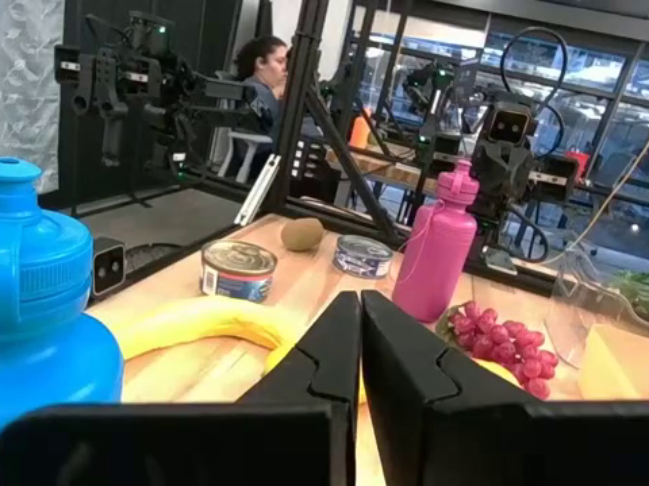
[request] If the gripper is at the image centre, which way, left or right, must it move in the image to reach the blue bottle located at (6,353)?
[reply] Left
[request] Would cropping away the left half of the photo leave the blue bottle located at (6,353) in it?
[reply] No
